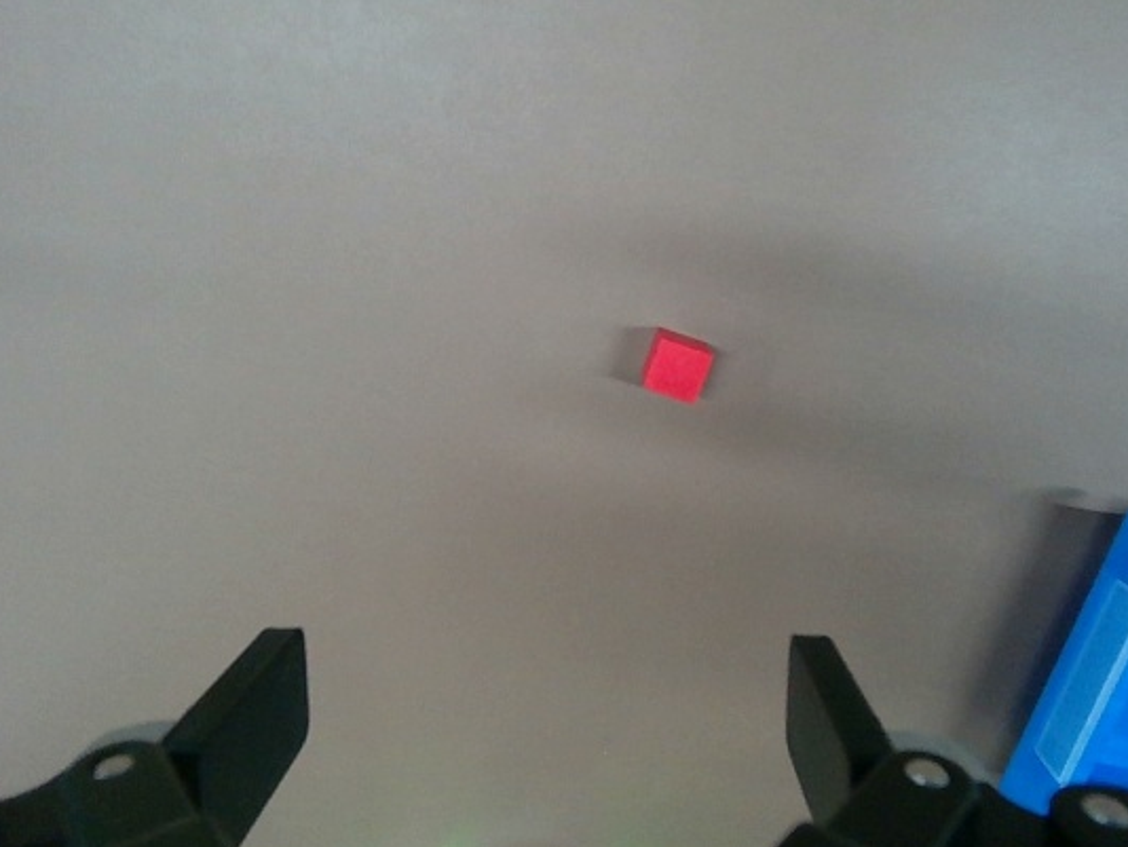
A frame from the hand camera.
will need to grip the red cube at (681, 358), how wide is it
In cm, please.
Roughly 4 centimetres.
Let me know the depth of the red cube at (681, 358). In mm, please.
Roughly 523 millimetres.
